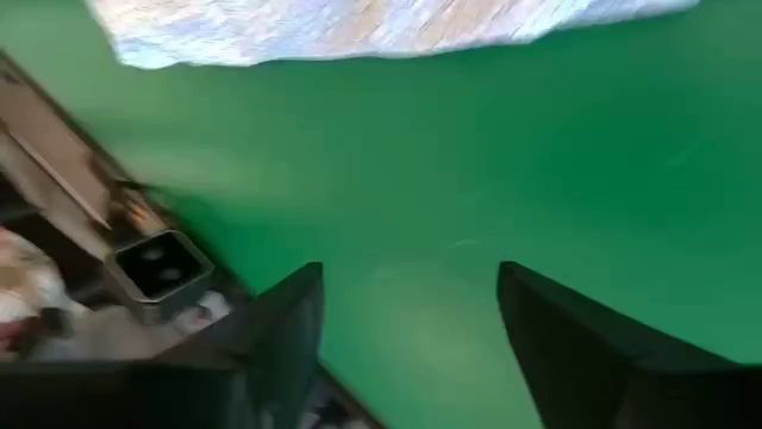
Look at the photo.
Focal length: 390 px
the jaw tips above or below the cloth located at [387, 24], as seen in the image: below
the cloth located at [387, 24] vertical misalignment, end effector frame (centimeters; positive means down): -7.2
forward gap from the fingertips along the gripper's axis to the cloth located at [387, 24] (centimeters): 6.4
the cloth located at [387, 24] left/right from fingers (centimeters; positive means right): -0.9
